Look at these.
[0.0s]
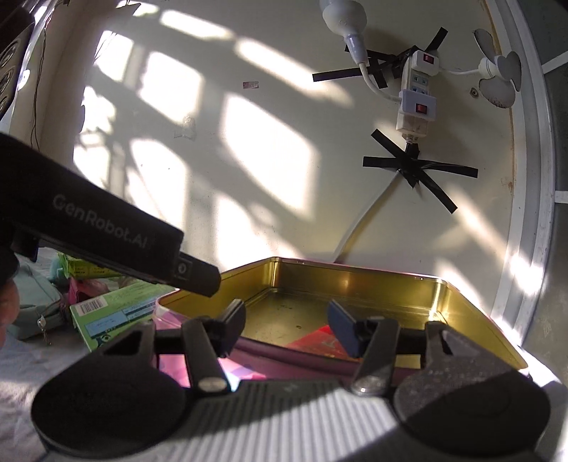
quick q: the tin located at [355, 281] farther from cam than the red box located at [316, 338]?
yes

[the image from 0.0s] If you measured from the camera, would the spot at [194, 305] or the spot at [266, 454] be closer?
the spot at [266, 454]

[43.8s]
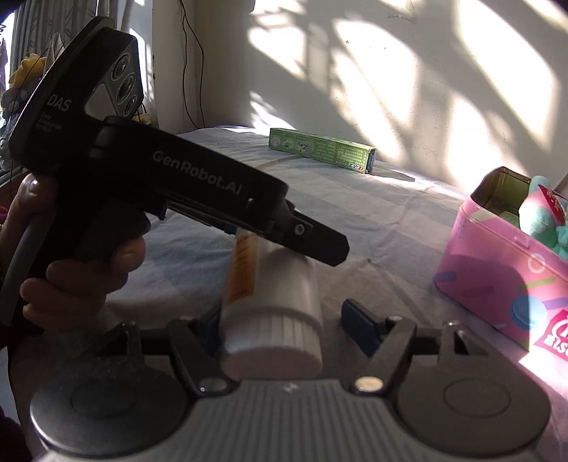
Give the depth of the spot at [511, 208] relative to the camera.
approximately 0.317 meters

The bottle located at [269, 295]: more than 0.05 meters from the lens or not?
yes

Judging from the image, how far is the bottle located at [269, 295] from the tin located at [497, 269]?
approximately 0.144 meters

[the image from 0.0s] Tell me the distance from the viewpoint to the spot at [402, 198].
approximately 0.434 meters

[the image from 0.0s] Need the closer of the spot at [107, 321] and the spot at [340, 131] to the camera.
the spot at [107, 321]

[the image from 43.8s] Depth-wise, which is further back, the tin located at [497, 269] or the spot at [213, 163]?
the tin located at [497, 269]

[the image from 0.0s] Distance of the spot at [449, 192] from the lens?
approximately 0.419 meters

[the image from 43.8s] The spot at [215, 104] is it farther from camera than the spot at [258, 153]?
yes

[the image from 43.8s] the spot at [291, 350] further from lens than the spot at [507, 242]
no

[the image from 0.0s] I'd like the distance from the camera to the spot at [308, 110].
approximately 0.431 meters

